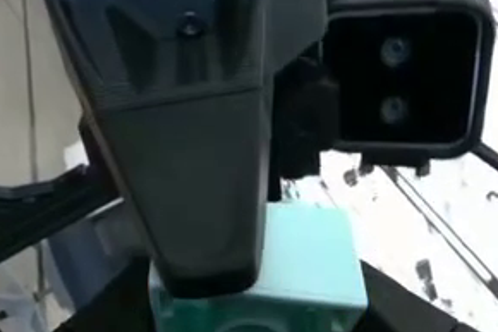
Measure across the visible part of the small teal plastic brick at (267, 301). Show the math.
Physical span ≈ 3.2 cm
Edges: (153, 310), (367, 294)
Span in pixels = sqrt((367 - 153)^2 + (310 - 294)^2) = 215 px
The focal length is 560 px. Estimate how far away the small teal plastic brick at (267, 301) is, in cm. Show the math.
Depth = focal length * physical span / span in pixels = 560 * 3.2 / 215 = 8.3 cm
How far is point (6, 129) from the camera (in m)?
3.788
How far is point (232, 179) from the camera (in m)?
0.083
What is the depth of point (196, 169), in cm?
8.5
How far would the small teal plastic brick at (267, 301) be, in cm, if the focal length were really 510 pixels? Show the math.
Depth = focal length * physical span / span in pixels = 510 * 3.2 / 215 = 7.6 cm
